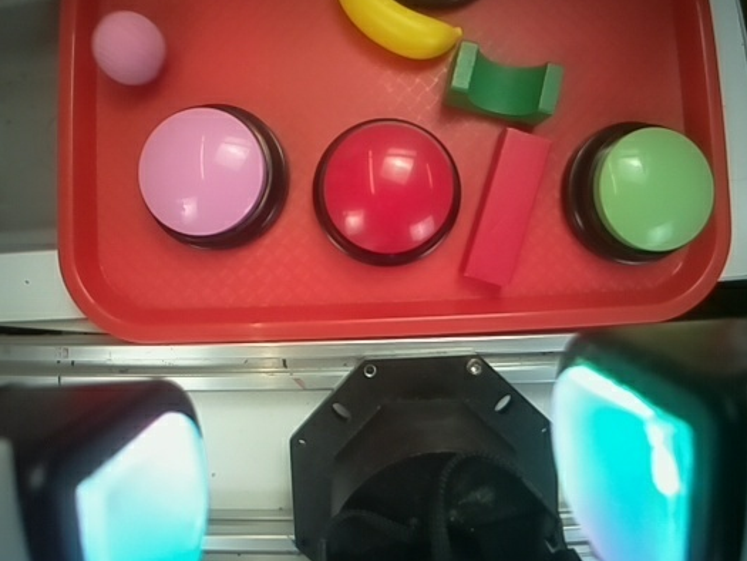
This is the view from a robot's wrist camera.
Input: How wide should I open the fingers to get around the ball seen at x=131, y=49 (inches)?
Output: 1.7 inches
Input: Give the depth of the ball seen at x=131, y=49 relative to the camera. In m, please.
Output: 0.263 meters
